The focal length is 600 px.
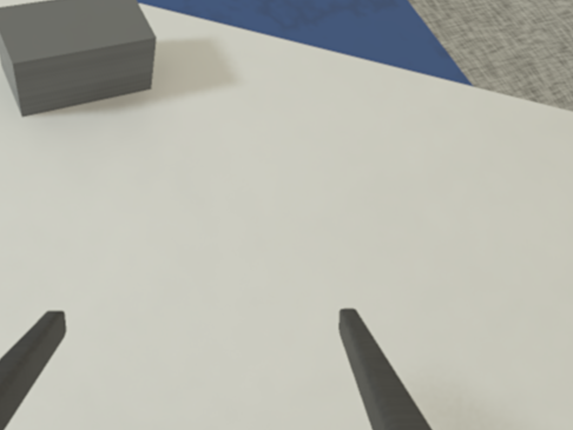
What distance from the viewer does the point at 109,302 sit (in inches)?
9.15

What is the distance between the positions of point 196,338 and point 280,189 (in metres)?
0.08

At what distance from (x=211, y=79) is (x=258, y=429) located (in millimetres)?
174

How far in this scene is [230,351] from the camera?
0.23m

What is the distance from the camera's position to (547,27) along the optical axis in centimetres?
179.4

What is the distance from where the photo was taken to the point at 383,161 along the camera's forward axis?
30.8 centimetres

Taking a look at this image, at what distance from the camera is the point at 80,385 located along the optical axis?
8.41 inches

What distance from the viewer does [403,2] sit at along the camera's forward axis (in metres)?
0.38

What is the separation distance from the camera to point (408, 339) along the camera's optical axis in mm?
259

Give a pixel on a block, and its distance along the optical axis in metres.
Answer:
(74,50), 0.249 metres

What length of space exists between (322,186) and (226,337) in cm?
9.1

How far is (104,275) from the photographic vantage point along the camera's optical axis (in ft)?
0.78

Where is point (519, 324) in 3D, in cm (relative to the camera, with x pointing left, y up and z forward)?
(-10.7, -5.0, 27.9)

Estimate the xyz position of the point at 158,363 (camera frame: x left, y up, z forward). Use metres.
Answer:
(0.049, -0.057, 0.225)

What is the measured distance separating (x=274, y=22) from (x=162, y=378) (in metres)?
0.21
